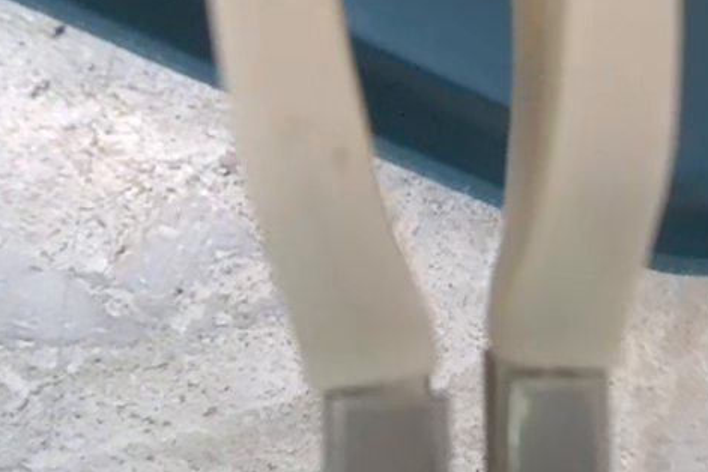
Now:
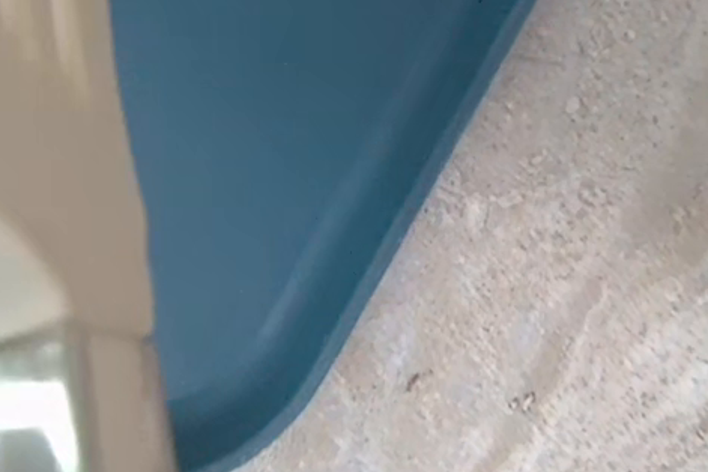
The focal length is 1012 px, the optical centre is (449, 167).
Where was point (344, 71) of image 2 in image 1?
out of view
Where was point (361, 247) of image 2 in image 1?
out of view
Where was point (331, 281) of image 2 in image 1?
out of view
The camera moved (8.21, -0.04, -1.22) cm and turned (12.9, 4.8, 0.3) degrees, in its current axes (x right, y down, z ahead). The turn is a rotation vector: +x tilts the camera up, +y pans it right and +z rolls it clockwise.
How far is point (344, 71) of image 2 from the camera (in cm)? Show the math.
Same point in image 1: out of view, so can't triangulate
Depth ≈ 16.6 cm
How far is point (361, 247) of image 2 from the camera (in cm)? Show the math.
Same point in image 1: out of view, so can't triangulate
Depth ≈ 16.8 cm
